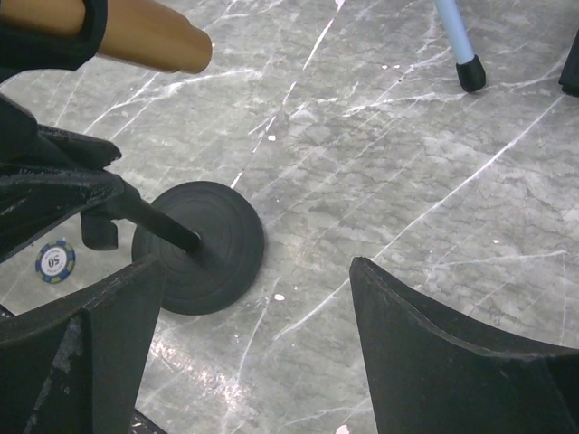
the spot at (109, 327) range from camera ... 9.8 cm
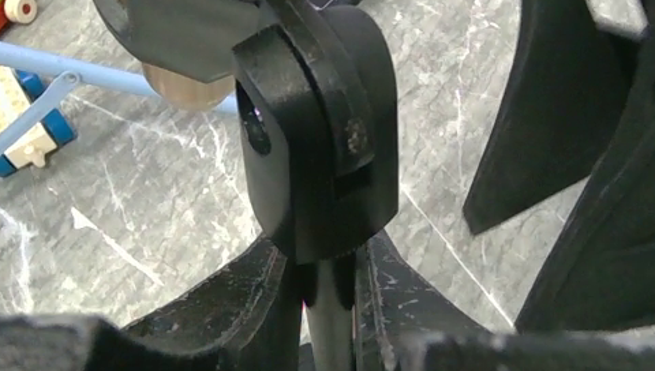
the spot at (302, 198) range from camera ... 8.3 cm
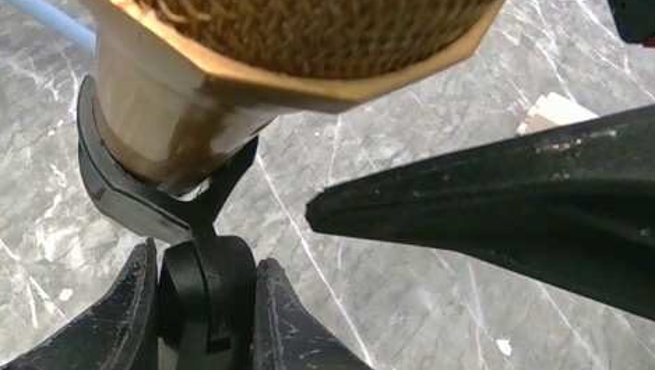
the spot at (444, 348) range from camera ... 34.2 cm
